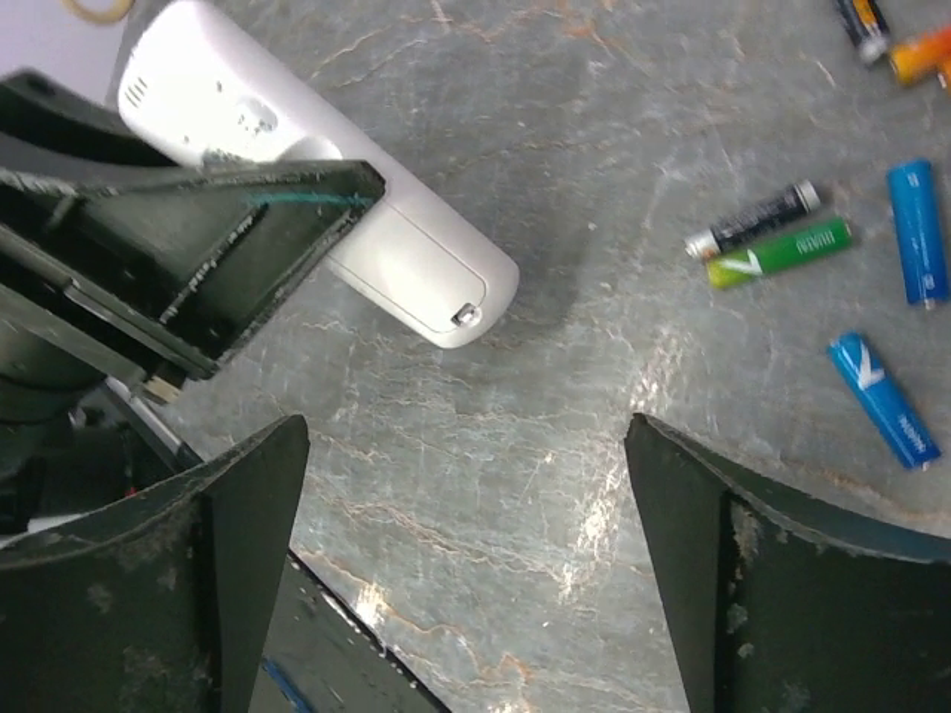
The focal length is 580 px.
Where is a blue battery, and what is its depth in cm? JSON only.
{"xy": [853, 357], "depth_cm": 17.3}
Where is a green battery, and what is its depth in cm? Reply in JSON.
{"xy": [780, 253], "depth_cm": 18.8}
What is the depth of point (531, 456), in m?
0.244
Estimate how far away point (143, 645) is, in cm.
7.6
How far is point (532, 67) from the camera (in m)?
0.261
